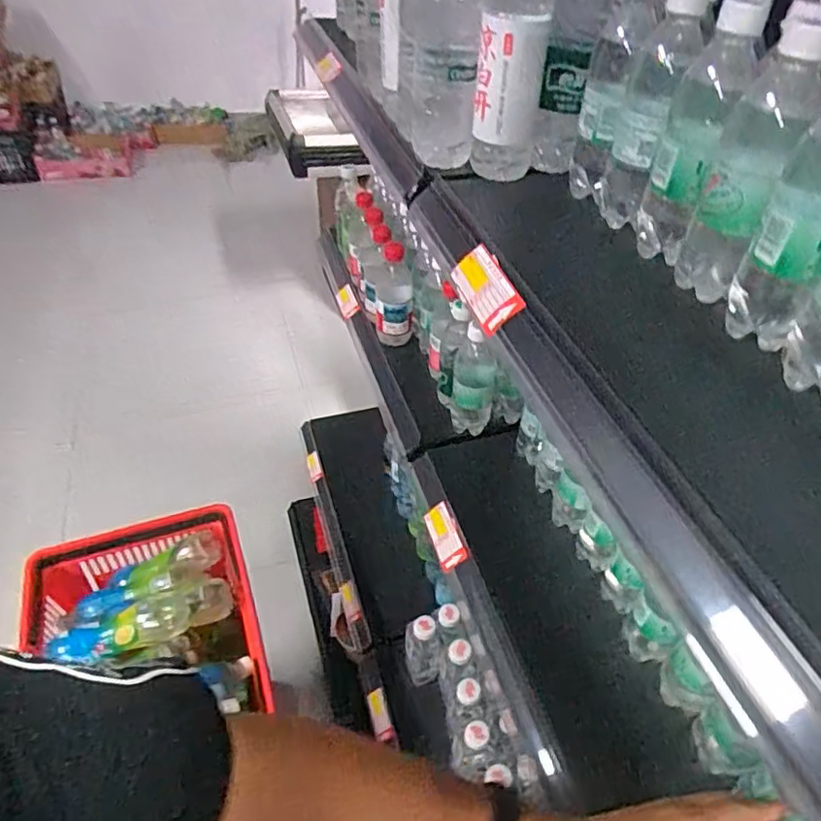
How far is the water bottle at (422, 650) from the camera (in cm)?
112.3
